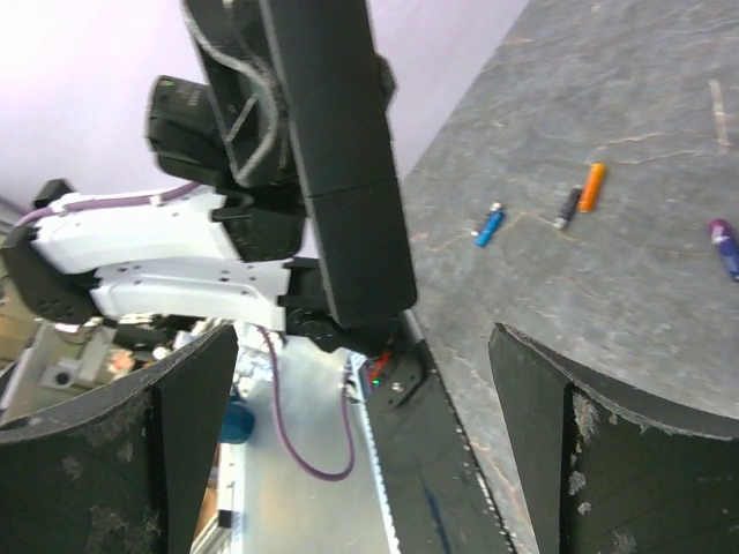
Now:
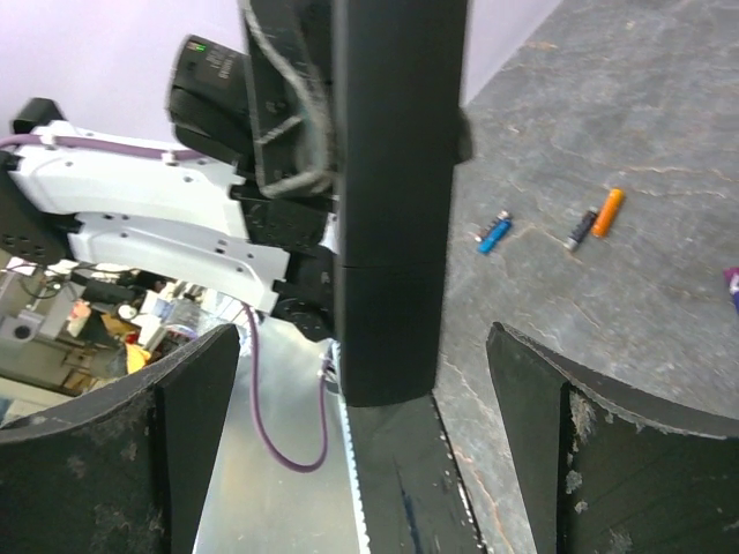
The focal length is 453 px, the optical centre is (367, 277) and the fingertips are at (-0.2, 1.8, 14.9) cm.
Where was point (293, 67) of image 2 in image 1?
[240, 60]
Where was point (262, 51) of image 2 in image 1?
[214, 59]
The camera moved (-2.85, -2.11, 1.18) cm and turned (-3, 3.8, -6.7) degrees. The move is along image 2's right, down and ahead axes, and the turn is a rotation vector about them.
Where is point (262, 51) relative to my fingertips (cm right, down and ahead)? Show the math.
In image 1: (214, 59)
Lens distortion: small
With the camera's turn undone = (214, 59) rotated by (3, -3.8, 6.7) degrees = (204, 4)
Disparity in x = 204 − 262 = -58 px
Pixels from centre = 204 − 367 = -163 px
Depth = (focal length × move right − pixels from centre × move ahead) ÷ disparity = (453 × (-2.85) − (-163) × 1.18) ÷ (-58) = (-1291.05 − (-192.34)) ÷ (-58) = -1098.71 ÷ (-58) = 18.9 cm
Right of the camera = (x − centre x) × depth ÷ focal length = (262 − 367) × 18.9 ÷ 453 = -4.4 cm
Down from the camera = (y − centre y) × depth ÷ focal length = (51 − 277) × 18.9 ÷ 453 = -9.4 cm
From the fingertips = (right, down, depth) − fingertips = (-4.4, -9.4, 18.9) − (-0.2, 1.8, 14.9) = (-4.2, -11.2, 4.0) cm
Between the fingers? no
